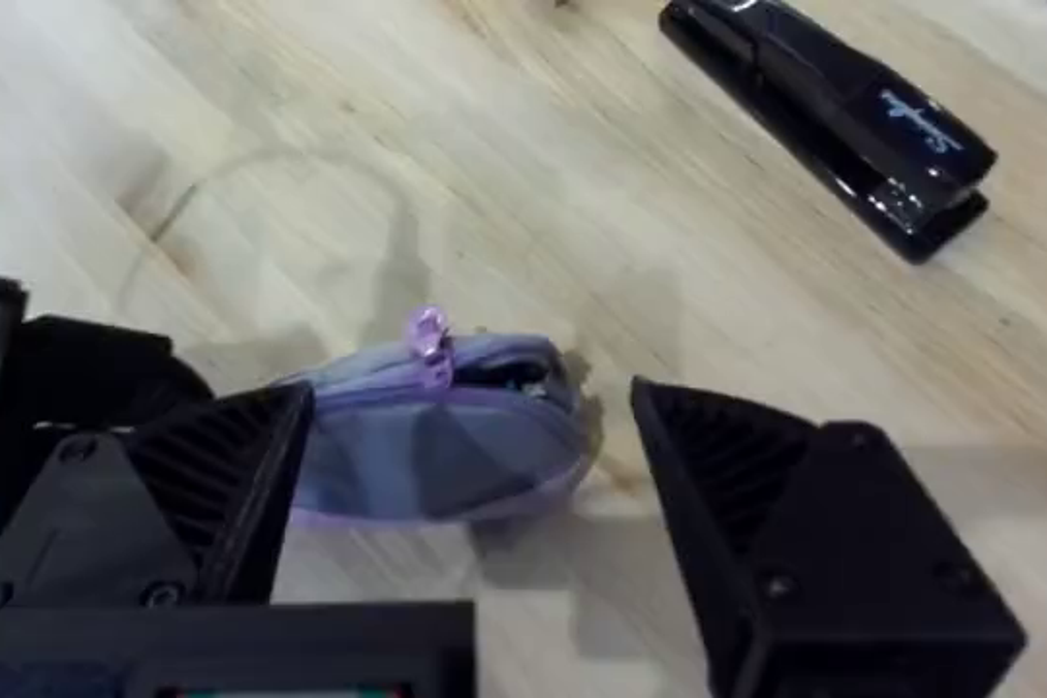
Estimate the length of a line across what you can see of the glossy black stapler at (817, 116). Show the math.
Actual size ~ 6.1 cm
Opposite edges: (787, 149), (871, 58)
Size in the image = sqrt((871 - 787)**2 + (149 - 58)**2) = 124 px
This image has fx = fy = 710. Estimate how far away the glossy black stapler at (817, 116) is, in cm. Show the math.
Depth = focal length * actual size / size in the image = 710 * 6.1 / 124 = 34.9 cm
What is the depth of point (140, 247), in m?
0.45
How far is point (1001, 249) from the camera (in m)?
0.33
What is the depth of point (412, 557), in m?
0.38
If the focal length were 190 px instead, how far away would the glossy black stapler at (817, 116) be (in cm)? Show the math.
Depth = focal length * actual size / size in the image = 190 * 6.1 / 124 = 9.3 cm
